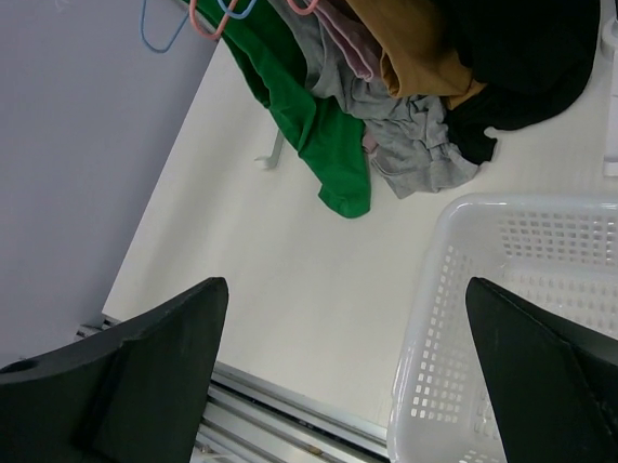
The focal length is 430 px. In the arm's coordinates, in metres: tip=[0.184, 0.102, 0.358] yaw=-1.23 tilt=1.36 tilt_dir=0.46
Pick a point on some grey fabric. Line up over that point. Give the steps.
Grey fabric: pixel (415, 156)
Going straight down, the gripper lands at: (523, 380)
Error right in the image: about -0.082 m
Error up in the image: about 0.283 m
Image right, in the arm's axes = (cos(yaw), sin(yaw)) = (cos(-1.23), sin(-1.23)) = (0.334, -0.942)
Image up, in the arm's axes = (-sin(yaw), cos(yaw)) = (0.942, 0.334)
Move = error right * image right + error up * image up = -0.082 * (0.334, -0.942) + 0.283 * (0.942, 0.334) = (0.239, 0.172) m
Goal = tip + move = (0.184, 0.102) + (0.239, 0.172) = (0.423, 0.274) m
Length of the move = sqrt(0.239^2 + 0.172^2) = 0.294 m
Lined up before moving (within 0.02 m)? 0.294 >= 0.02, so no
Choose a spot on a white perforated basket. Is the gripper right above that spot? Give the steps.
White perforated basket: pixel (607, 264)
Going straight down, the gripper lands at: (523, 380)
Error right in the image: about 0.099 m
Error up in the image: about 0.096 m
Image right, in the arm's axes = (cos(yaw), sin(yaw)) = (cos(-1.23), sin(-1.23)) = (0.334, -0.942)
Image up, in the arm's axes = (-sin(yaw), cos(yaw)) = (0.942, 0.334)
Move = error right * image right + error up * image up = 0.099 * (0.334, -0.942) + 0.096 * (0.942, 0.334) = (0.123, -0.061) m
Goal = tip + move = (0.184, 0.102) + (0.123, -0.061) = (0.307, 0.041) m
Length of the move = sqrt(0.123^2 + (-0.061)^2) = 0.137 m
Lined up (within 0.02 m)? 0.137 >= 0.02, so no
